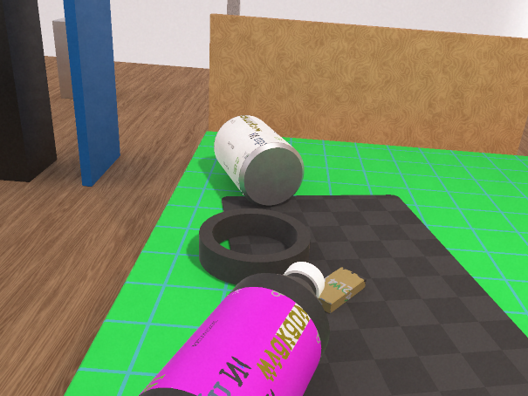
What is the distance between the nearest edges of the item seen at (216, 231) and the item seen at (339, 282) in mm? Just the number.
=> 25
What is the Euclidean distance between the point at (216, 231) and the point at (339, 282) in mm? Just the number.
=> 124
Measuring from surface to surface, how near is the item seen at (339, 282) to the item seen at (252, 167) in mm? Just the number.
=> 140
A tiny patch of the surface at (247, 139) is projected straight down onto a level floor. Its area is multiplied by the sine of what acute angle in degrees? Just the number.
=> 58
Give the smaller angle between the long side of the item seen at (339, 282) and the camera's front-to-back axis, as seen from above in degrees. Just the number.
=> 41
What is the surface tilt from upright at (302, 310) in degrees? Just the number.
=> 53
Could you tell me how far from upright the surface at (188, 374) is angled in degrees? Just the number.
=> 77
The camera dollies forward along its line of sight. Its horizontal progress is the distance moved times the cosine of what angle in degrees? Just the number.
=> 25
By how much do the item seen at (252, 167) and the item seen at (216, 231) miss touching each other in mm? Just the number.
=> 42
